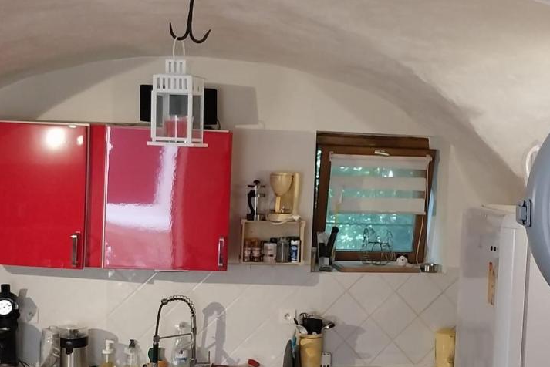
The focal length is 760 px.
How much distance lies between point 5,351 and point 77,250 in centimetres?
66

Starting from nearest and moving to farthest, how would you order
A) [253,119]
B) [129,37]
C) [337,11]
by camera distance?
1. [337,11]
2. [129,37]
3. [253,119]

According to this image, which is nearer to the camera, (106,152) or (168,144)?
(168,144)

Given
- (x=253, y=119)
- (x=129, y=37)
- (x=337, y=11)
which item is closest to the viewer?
(x=337, y=11)

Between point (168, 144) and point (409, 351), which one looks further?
point (409, 351)

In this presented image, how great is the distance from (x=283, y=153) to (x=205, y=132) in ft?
1.80

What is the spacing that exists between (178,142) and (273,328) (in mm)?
1775

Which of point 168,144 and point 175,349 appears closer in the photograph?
point 168,144

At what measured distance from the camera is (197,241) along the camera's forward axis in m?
3.62

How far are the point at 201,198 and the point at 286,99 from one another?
0.76m

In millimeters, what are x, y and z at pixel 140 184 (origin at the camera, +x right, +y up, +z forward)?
(-633, -6, 3602)

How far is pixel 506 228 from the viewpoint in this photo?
2.54 meters

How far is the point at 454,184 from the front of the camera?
4.10m

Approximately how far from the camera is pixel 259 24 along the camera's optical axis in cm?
298

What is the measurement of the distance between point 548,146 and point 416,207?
3.27 meters

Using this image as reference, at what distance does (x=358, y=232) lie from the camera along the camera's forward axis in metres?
4.29

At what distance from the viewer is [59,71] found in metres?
3.92

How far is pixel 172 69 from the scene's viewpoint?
2.48 metres

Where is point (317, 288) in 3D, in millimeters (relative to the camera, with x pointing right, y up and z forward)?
(227, -563, 4037)

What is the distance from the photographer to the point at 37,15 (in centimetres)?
272

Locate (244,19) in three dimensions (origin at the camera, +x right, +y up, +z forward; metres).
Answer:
(-0.12, 0.63, 2.94)

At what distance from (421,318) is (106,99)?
204cm

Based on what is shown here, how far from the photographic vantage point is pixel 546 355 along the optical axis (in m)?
2.42
